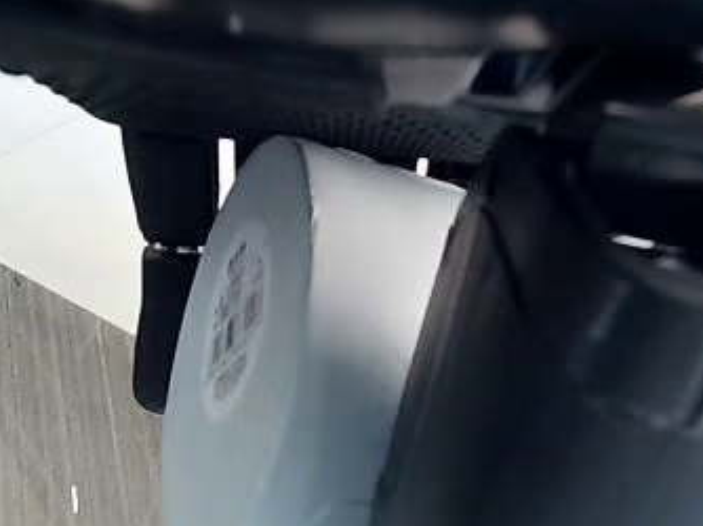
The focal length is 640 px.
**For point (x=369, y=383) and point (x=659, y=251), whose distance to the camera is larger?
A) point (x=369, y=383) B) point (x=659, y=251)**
A

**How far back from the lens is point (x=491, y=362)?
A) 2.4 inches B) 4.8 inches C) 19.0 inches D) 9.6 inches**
A

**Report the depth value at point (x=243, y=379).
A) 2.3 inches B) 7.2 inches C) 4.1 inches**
C

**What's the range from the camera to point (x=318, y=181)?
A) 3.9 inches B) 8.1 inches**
A

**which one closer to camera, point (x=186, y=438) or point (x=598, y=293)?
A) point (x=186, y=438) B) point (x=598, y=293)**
B

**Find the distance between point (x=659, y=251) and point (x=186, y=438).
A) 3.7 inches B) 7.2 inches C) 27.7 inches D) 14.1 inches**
A

